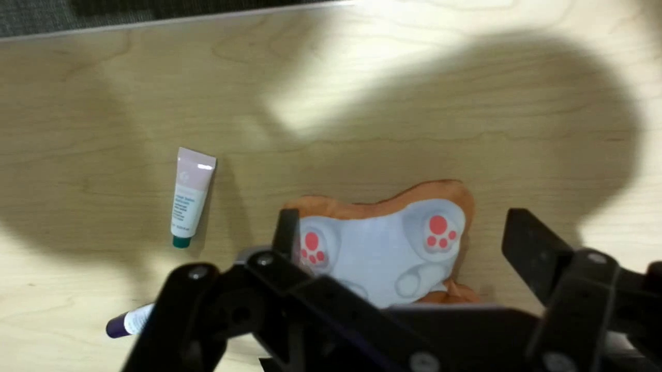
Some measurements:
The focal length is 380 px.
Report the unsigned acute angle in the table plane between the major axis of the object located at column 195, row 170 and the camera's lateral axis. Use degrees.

81

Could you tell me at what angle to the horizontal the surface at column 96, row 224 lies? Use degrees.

0

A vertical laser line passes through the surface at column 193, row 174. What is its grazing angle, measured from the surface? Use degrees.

73

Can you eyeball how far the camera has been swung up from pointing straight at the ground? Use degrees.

25

